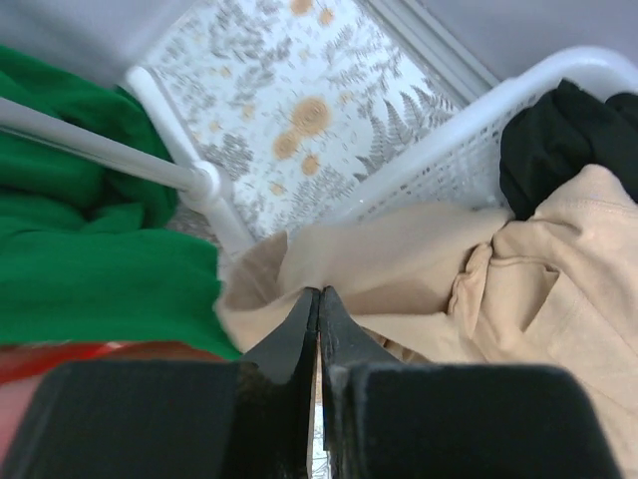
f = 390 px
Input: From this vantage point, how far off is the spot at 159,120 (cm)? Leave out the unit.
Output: 47
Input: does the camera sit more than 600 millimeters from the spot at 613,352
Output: no
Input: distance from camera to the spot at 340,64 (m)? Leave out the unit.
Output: 0.43
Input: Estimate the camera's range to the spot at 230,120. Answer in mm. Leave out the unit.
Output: 462
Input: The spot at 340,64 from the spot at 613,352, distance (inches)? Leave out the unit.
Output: 14
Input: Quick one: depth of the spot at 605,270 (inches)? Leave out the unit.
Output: 9
